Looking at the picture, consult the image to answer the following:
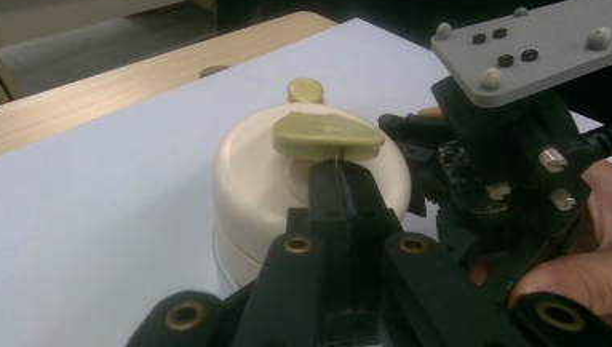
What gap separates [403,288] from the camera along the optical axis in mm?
63

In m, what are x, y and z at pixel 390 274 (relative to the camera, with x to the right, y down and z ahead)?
(0.017, 0.020, 0.068)

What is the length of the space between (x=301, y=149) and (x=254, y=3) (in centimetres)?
136.4

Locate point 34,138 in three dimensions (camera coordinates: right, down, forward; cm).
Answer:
(-24.7, -3.2, 30.7)

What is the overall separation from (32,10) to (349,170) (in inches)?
57.62

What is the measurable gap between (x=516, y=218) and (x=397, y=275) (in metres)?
0.089

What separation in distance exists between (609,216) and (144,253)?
0.805 ft

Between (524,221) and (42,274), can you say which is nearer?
(524,221)

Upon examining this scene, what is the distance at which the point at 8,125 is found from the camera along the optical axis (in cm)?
31.4

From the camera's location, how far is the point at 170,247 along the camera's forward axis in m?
0.229

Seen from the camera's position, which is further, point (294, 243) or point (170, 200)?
point (170, 200)

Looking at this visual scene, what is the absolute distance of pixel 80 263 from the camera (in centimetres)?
21.3

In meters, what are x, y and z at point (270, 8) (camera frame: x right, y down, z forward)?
(-0.128, -0.598, 1.239)

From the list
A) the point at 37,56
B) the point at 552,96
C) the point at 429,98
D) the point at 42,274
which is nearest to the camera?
the point at 552,96

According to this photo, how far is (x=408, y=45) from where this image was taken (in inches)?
19.10

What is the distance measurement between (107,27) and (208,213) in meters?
1.810

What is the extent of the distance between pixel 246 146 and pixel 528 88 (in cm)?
9.1

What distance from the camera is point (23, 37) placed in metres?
1.130

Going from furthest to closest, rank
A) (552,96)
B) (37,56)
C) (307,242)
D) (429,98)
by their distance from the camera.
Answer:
1. (37,56)
2. (429,98)
3. (552,96)
4. (307,242)

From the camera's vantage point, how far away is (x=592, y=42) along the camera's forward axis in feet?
0.334

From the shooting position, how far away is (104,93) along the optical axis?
36.4cm

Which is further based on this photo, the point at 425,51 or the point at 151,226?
the point at 425,51

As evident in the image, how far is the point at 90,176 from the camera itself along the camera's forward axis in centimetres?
26.0
